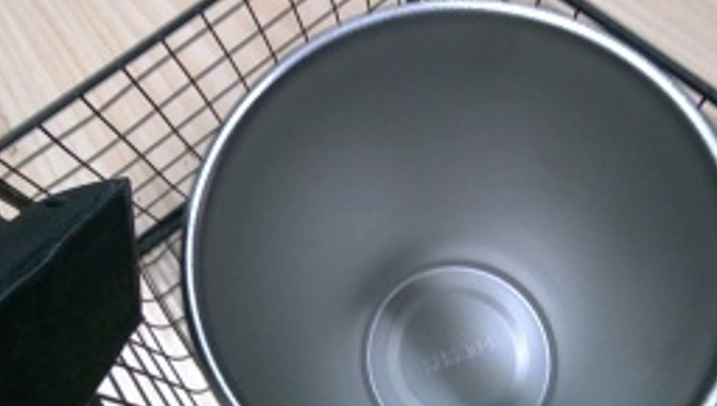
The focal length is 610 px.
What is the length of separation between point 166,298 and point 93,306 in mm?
147

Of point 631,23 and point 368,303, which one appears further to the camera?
point 631,23

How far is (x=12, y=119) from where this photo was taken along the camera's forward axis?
0.262 m

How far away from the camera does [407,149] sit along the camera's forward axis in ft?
0.358

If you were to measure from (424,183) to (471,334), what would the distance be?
30mm

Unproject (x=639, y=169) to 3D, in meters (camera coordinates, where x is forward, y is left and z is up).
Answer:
(0.091, -0.043, 0.005)

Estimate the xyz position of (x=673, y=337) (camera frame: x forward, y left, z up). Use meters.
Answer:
(0.085, -0.044, -0.019)

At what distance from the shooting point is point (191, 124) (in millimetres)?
246

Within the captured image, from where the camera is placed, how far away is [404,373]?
0.374 ft

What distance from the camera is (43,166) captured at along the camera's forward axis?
249 millimetres

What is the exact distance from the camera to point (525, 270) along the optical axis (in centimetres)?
11.4

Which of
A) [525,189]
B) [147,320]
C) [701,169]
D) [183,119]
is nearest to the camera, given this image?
[701,169]

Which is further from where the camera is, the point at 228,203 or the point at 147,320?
the point at 147,320

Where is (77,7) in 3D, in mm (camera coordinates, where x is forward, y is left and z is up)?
(284, 133, 93)

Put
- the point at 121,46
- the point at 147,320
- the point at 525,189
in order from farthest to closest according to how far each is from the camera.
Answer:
the point at 121,46 → the point at 147,320 → the point at 525,189

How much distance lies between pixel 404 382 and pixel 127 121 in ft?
0.611

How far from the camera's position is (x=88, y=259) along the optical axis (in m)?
0.075

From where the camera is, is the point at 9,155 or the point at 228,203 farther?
the point at 9,155

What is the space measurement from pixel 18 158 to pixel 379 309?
0.199 meters

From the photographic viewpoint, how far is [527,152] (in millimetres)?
103

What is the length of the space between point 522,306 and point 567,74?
1.75 inches

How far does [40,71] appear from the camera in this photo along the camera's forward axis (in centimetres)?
27.1

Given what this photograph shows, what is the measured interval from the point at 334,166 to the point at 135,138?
167 millimetres
